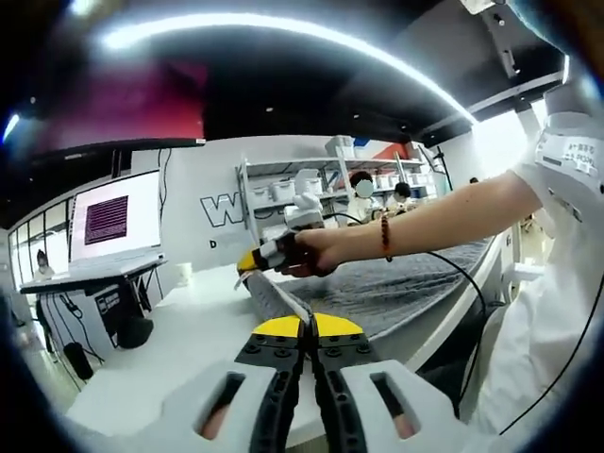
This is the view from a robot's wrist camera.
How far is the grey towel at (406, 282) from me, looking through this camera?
Roughly 27.4 cm from the viewpoint.
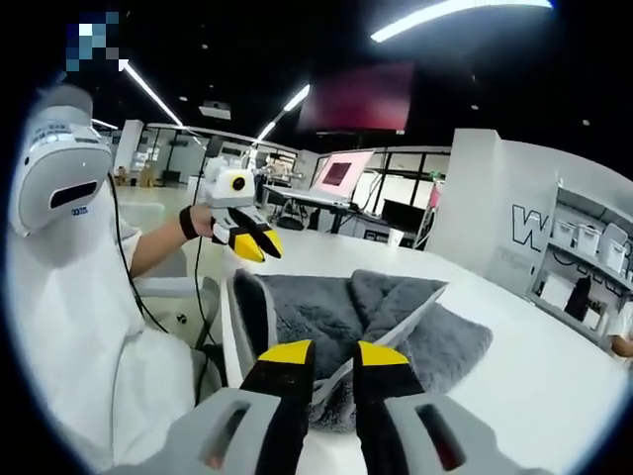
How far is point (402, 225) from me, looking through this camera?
Roughly 356.8 cm from the viewpoint.
